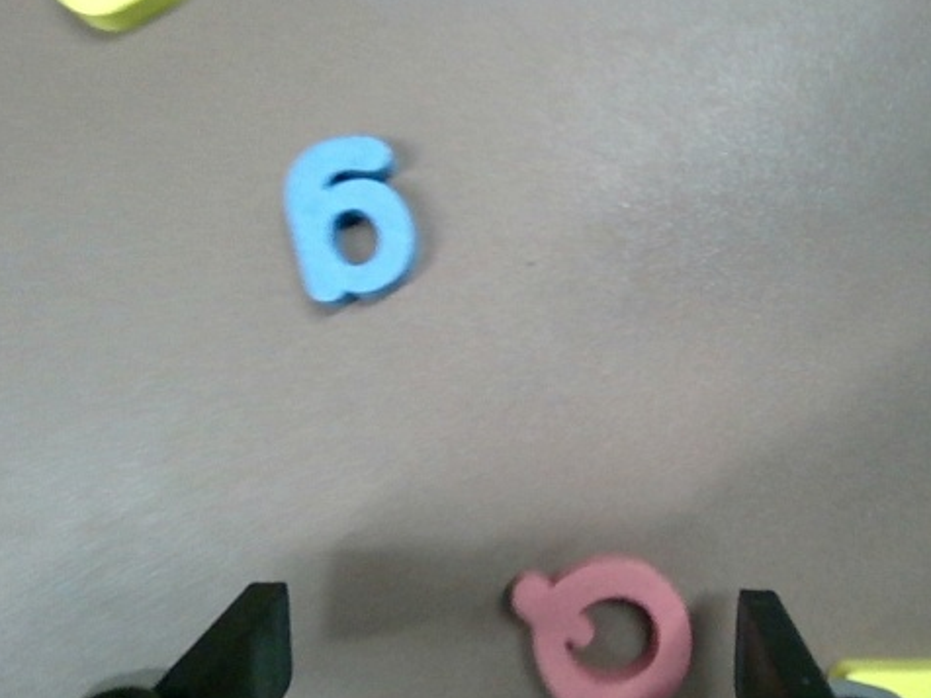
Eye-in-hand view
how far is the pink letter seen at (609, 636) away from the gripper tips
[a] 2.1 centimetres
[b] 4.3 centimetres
a
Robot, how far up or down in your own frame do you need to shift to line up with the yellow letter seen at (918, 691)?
Down 0.8 centimetres.
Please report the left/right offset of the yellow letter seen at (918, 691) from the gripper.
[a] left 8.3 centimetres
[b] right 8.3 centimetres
b
